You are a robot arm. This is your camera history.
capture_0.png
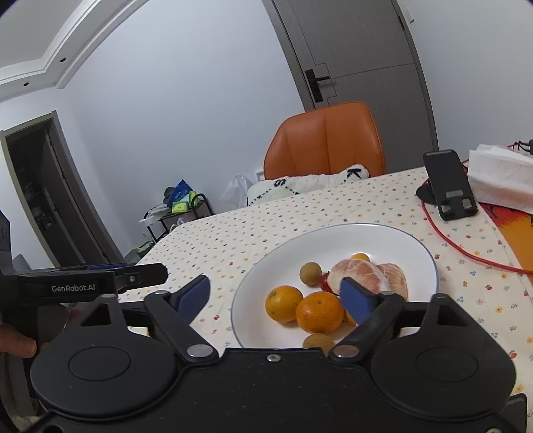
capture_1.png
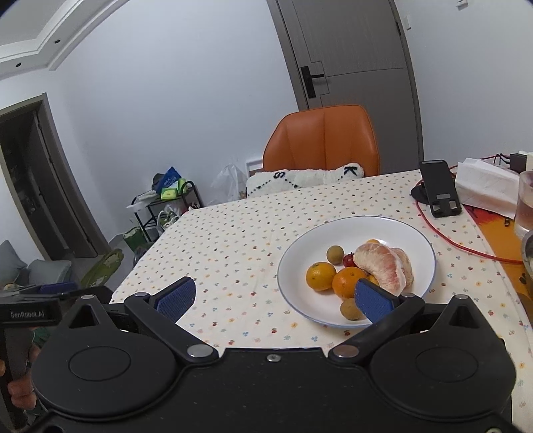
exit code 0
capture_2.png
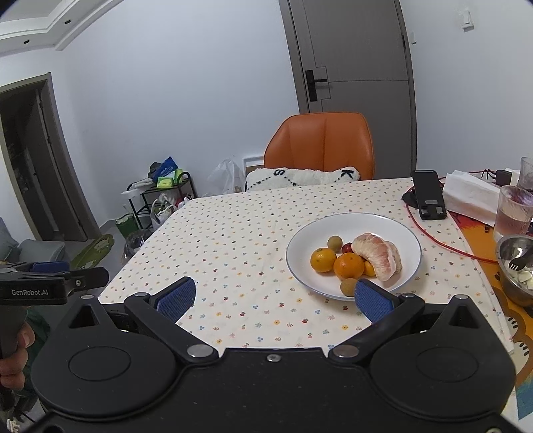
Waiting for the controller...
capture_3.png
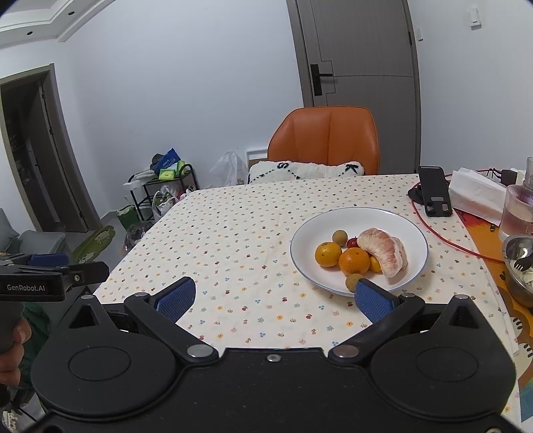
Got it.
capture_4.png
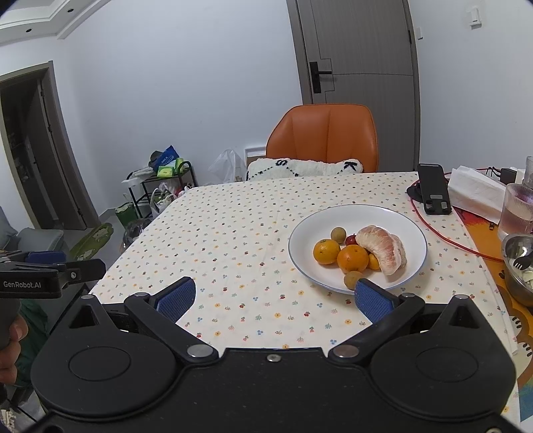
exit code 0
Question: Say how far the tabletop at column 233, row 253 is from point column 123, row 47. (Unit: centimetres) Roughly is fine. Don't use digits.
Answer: Two hundred thirty-four centimetres

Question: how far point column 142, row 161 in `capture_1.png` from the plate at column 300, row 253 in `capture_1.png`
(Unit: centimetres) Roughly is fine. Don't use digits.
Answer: Two hundred eighteen centimetres

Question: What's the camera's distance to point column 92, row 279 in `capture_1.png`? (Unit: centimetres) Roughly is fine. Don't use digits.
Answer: Two hundred two centimetres

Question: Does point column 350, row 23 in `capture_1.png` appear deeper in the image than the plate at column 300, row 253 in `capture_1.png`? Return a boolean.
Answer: True

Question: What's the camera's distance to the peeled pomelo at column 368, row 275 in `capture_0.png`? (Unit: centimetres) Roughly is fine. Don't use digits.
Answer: Twenty centimetres

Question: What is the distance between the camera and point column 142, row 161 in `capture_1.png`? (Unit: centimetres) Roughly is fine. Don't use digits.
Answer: Two hundred four centimetres

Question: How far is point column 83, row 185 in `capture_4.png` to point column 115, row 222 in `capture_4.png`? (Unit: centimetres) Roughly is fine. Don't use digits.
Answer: Sixty centimetres

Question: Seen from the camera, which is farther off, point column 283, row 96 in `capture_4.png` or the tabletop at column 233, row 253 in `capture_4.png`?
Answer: Point column 283, row 96 in `capture_4.png`

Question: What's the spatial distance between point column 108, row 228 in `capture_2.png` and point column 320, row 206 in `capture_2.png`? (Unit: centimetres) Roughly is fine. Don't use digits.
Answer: Two hundred eighty-two centimetres

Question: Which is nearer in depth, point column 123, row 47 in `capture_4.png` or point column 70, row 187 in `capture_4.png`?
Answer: Point column 123, row 47 in `capture_4.png`

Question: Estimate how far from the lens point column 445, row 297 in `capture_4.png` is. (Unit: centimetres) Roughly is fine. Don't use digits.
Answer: Twenty-six centimetres

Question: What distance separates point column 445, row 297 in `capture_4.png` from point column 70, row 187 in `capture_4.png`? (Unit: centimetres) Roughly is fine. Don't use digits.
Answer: Three hundred twenty-one centimetres

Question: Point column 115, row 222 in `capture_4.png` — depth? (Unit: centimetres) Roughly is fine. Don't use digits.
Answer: Two hundred thirty-seven centimetres

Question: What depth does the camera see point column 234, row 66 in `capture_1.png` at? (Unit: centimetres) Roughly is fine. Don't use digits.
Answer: One hundred fifty-four centimetres

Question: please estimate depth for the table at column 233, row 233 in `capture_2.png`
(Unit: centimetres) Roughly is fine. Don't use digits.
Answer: Fifty-three centimetres

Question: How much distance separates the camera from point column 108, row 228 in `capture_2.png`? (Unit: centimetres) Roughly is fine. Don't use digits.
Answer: Two hundred forty-eight centimetres

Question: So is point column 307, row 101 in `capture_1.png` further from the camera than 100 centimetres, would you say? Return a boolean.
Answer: True

